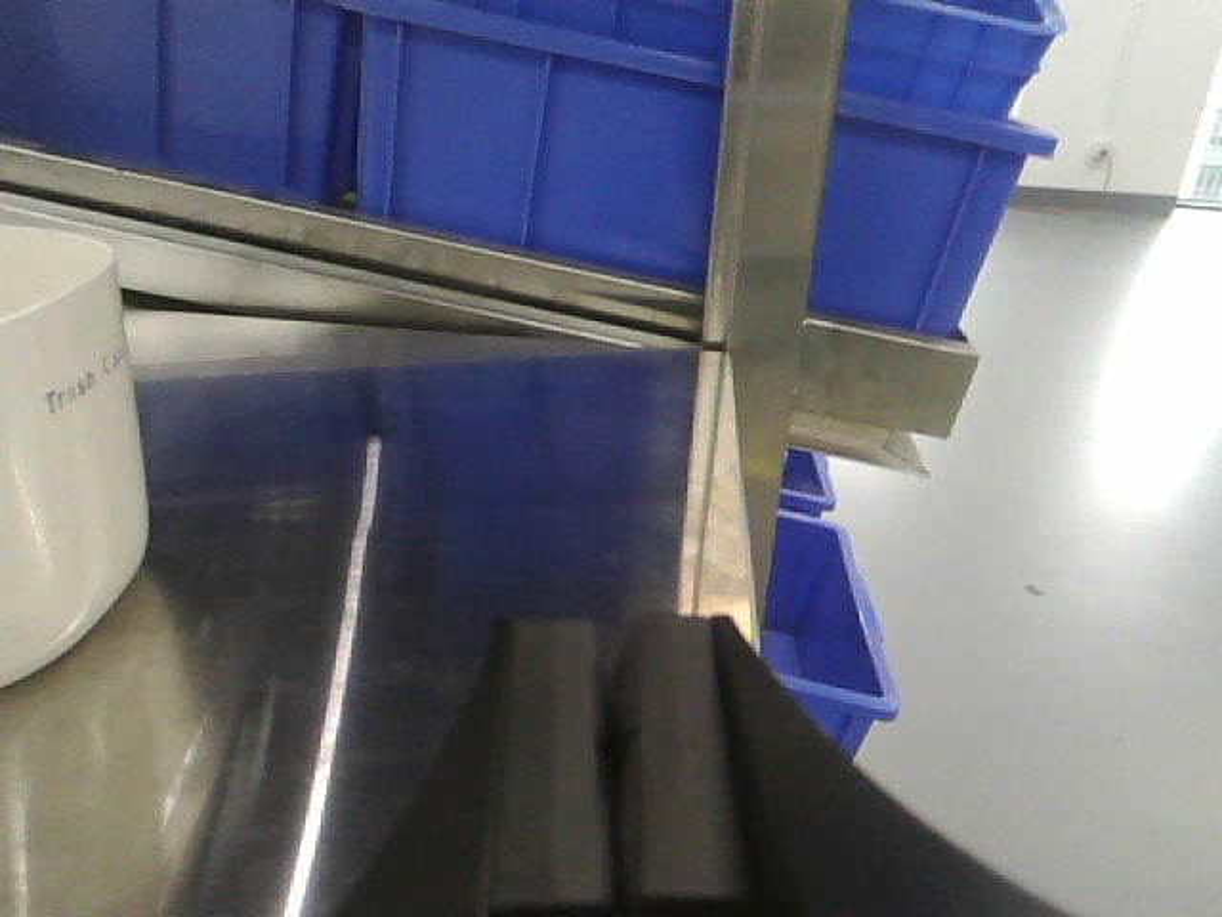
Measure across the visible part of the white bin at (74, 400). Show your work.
Actual size ≈ 14.0 cm
Edge pixels: (74, 234), (74, 644)
Apparent size = 644 - 234 = 410 px
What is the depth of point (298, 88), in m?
0.69
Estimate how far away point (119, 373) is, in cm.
31.3
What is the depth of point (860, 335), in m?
0.62
